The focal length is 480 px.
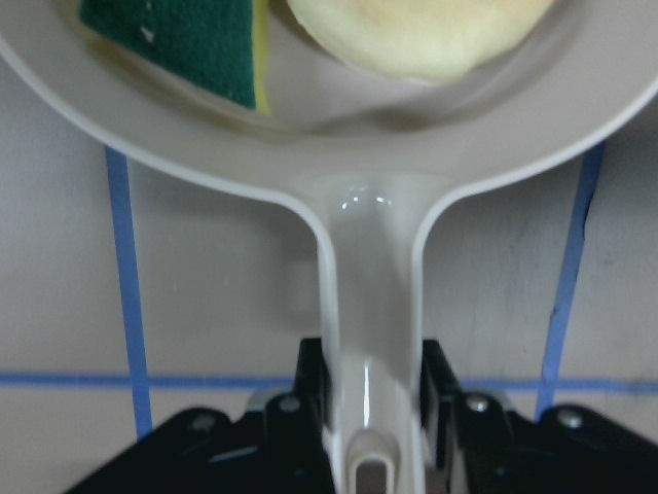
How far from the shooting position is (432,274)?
0.261 meters

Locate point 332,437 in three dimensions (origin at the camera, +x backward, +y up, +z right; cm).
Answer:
(-14.7, -5.9, -0.2)

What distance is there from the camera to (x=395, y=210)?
15.2 centimetres

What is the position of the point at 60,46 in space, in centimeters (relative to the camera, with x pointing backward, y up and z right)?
(-14.5, 6.1, -8.4)

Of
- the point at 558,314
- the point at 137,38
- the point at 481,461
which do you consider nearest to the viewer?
the point at 481,461

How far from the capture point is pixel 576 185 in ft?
0.818

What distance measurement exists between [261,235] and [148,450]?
0.163m

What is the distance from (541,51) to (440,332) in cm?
15.3

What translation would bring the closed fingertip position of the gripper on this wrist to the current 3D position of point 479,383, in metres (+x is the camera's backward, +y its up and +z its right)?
(-0.123, -0.042, 0.072)

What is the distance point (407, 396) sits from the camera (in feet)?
0.488

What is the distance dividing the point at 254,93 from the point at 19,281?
0.172 meters

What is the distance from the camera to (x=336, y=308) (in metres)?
0.144

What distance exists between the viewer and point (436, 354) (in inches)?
5.56

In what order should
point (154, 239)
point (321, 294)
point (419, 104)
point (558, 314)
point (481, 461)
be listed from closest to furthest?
point (481, 461), point (321, 294), point (419, 104), point (154, 239), point (558, 314)

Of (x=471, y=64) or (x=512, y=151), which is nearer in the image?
(x=512, y=151)

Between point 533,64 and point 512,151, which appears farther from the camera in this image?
point 533,64

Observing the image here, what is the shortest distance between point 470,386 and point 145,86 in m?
0.231

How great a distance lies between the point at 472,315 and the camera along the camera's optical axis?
269mm

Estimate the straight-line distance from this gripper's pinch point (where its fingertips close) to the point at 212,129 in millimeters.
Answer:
98

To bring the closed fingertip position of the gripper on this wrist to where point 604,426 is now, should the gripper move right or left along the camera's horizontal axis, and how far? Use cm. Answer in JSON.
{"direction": "right", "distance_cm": 4.5}

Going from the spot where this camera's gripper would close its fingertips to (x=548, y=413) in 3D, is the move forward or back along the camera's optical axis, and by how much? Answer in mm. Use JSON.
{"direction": "back", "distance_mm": 53}

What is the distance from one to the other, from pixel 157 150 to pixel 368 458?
112 mm

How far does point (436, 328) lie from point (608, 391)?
0.378 feet

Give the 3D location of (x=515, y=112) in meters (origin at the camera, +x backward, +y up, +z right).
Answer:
(-0.171, 0.047, 0.063)

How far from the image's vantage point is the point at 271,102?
18.9 cm

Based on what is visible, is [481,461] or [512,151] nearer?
[481,461]

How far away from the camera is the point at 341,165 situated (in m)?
0.165
